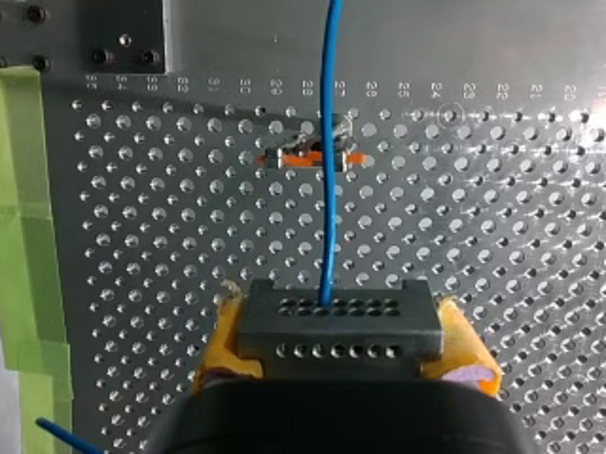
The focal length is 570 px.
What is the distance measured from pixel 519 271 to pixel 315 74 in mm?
185

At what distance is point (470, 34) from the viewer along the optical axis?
342mm

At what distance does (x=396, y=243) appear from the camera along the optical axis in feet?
1.24

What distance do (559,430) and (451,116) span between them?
234 millimetres

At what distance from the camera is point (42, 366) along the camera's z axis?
43.0cm

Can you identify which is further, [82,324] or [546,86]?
[82,324]

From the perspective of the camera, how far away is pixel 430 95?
353 mm

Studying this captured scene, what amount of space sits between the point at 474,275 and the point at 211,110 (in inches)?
8.01

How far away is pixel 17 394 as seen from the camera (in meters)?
0.44

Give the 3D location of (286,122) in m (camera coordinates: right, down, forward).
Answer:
(-0.010, -0.067, 0.367)

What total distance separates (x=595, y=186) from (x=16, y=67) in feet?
1.24

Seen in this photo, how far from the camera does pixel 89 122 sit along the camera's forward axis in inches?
15.08

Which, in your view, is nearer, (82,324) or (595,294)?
(595,294)

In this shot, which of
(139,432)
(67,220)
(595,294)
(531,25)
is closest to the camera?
(531,25)

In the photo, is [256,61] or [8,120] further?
[8,120]

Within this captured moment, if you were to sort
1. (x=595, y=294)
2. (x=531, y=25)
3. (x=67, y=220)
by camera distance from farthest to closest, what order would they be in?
(x=67, y=220) > (x=595, y=294) > (x=531, y=25)

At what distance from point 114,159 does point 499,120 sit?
0.25 m

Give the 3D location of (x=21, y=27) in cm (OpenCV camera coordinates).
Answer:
(-17.7, -12.6, 37.4)

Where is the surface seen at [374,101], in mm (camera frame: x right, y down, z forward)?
(45, -79, 358)

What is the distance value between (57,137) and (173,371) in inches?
7.11

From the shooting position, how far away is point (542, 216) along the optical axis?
0.36m

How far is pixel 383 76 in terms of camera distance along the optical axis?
35.4 centimetres

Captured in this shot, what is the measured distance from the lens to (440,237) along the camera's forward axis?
0.38m
